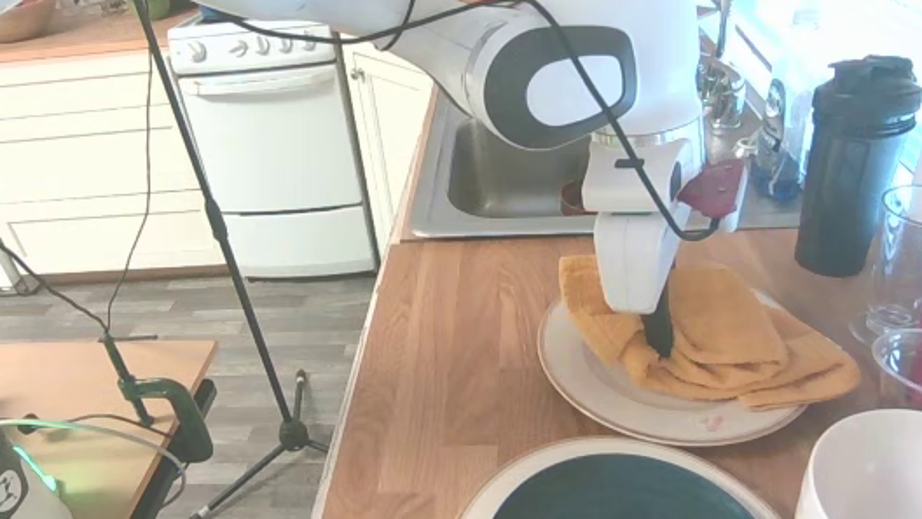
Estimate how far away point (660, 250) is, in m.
0.53
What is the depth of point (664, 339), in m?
0.62
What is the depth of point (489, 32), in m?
0.50
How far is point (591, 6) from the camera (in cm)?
46.7
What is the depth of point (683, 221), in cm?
60.5
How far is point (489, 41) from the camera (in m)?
0.49
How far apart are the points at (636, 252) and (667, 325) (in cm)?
14.2
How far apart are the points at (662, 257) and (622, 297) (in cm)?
5.5
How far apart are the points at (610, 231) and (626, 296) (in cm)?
5.1
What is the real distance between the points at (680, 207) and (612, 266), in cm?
12.6
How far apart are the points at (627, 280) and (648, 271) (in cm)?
1.7
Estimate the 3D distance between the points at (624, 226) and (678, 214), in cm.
11.2
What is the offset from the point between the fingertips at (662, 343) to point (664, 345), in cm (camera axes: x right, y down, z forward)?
-0.3, -0.1, -1.4
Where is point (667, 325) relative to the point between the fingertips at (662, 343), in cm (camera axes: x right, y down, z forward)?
-0.5, -2.0, -3.0
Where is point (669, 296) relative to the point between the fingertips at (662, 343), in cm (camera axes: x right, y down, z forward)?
-0.5, -4.7, -3.4
